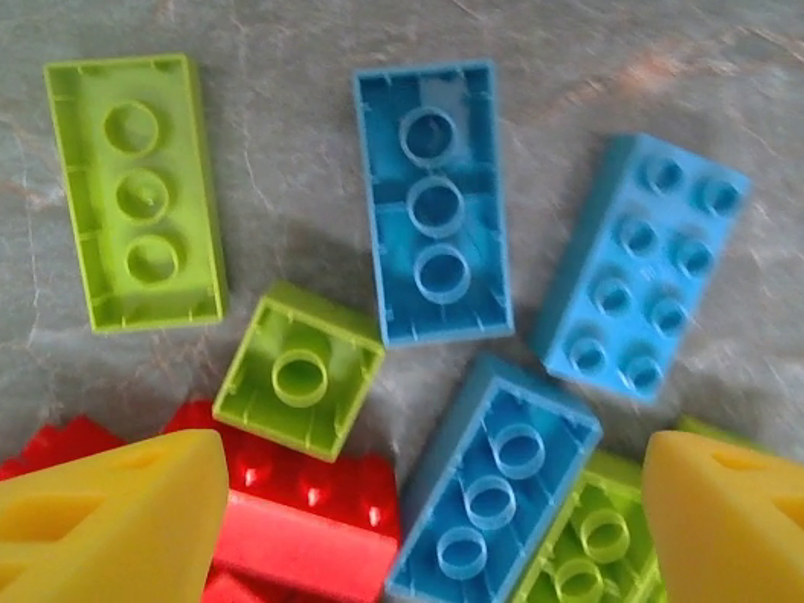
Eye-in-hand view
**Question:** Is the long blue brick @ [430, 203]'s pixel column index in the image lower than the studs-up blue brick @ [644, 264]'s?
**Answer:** Yes

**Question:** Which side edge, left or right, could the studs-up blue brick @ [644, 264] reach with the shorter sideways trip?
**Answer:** Right

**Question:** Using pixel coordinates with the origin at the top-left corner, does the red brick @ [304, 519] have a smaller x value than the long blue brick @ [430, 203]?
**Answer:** Yes

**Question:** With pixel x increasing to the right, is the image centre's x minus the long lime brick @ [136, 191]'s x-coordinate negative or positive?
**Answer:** Positive

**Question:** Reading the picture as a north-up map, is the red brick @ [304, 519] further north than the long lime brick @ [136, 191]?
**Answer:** No

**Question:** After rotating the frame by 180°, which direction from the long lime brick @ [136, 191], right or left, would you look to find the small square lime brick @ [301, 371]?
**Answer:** Left

